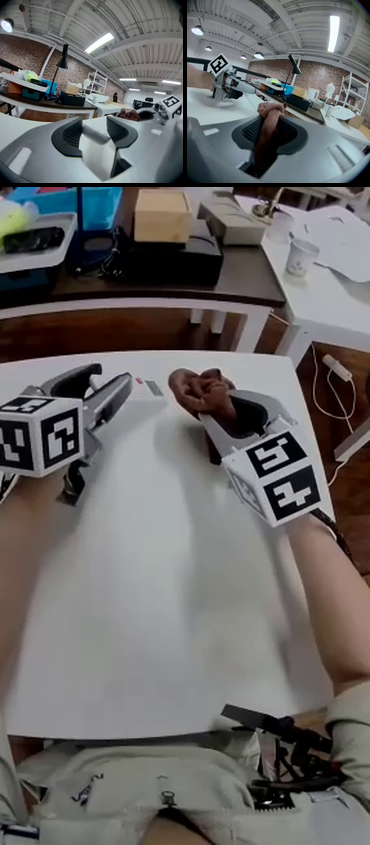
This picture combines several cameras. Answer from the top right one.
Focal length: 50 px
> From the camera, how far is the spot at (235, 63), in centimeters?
394.6 centimeters.
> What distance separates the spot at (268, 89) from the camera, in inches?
25.6 inches.
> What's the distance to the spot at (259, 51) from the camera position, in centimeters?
359.0 centimeters.
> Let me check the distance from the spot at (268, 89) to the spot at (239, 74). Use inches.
244.8 inches.
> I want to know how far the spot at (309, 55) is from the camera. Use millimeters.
2203 millimeters.
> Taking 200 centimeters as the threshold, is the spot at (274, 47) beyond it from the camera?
Yes.
